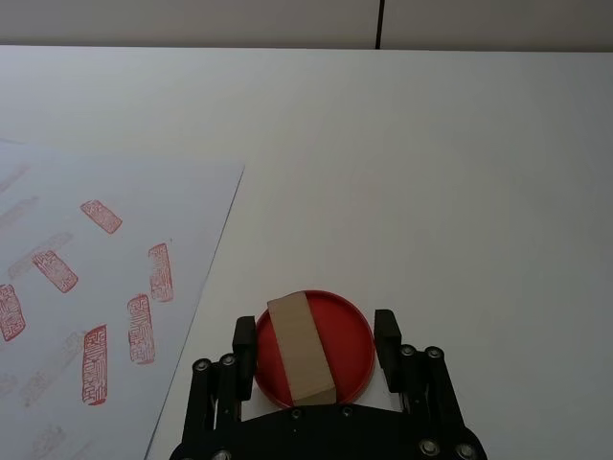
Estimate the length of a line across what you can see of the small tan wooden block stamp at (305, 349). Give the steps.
True span ~ 1.9 cm
Edge pixels: (281, 356), (321, 345)
Span in the image = sqrt((321 - 281)**2 + (356 - 345)**2) = 41 px
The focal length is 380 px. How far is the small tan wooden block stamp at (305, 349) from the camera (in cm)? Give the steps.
Depth = focal length * true span / span in the image = 380 * 1.9 / 41 = 17.6 cm
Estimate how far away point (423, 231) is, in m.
0.250
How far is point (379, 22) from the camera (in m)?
0.382
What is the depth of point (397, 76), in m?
0.354
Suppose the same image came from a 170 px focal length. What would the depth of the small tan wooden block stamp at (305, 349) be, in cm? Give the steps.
Depth = focal length * true span / span in the image = 170 * 1.9 / 41 = 7.9 cm
